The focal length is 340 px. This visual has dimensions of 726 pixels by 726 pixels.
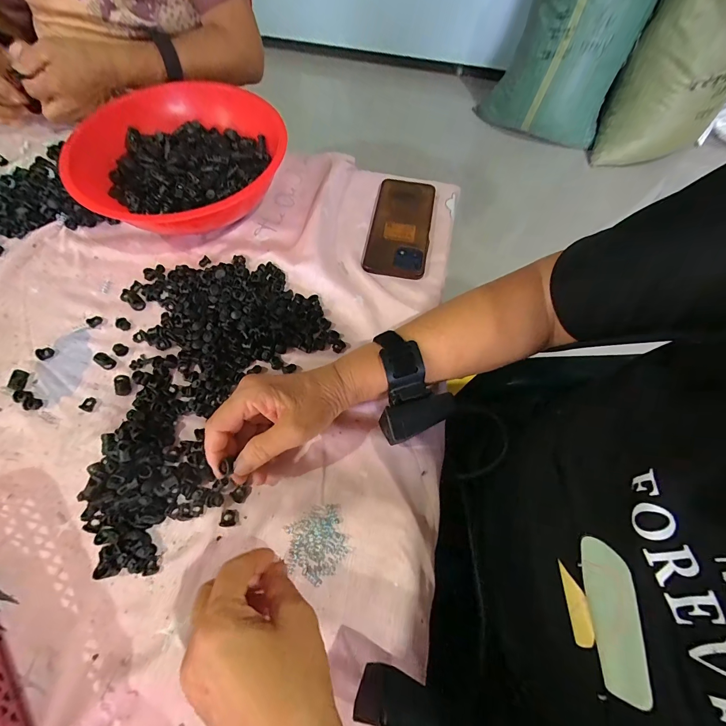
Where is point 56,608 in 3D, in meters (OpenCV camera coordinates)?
(-0.247, 0.198, 0.271)

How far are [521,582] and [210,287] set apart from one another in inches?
16.84

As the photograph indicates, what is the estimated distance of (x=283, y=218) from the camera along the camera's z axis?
44.9 centimetres

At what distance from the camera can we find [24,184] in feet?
1.501

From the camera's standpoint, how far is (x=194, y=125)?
0.454 metres

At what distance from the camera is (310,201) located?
1.497 feet

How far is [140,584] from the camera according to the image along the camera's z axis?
280 mm

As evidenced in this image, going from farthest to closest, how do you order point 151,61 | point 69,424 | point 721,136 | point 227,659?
1. point 721,136
2. point 151,61
3. point 69,424
4. point 227,659

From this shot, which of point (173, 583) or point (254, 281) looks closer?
point (173, 583)

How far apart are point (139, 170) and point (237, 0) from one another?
0.334m

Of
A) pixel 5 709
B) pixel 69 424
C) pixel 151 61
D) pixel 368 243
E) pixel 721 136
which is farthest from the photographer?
pixel 721 136

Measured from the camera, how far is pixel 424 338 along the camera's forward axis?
0.307 metres

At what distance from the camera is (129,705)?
9.63 inches

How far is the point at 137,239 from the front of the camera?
429mm

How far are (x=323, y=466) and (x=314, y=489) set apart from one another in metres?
0.021

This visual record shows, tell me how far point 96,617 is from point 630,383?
1.626 ft

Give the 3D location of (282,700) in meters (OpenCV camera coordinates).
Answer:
(-0.042, 0.174, 0.174)

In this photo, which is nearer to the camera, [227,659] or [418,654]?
[227,659]

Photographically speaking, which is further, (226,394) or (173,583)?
(226,394)

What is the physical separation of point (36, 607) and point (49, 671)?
47 mm

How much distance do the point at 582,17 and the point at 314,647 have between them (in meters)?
1.699

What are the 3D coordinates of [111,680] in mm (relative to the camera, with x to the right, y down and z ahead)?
(-187, 236, 250)

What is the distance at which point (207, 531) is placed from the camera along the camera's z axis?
0.295 meters
